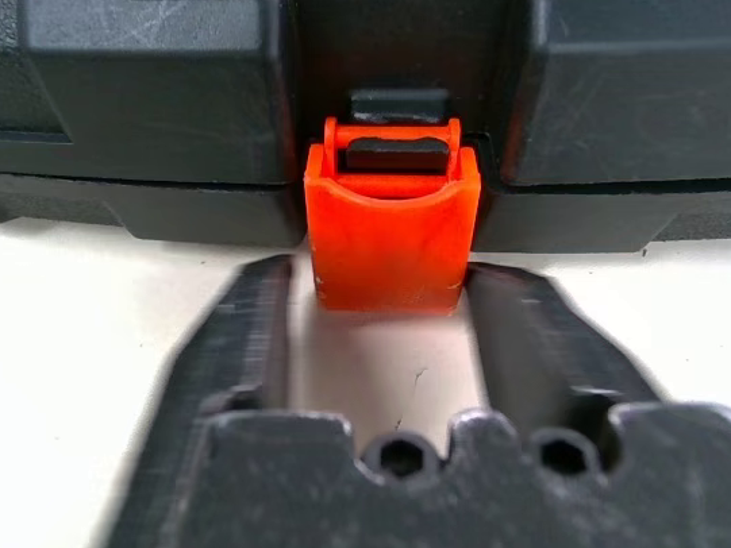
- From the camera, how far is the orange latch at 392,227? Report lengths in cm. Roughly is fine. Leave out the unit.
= 8
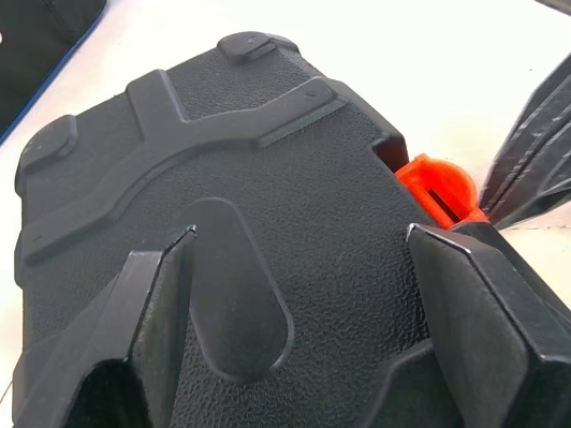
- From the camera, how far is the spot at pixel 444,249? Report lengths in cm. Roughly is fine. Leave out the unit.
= 9
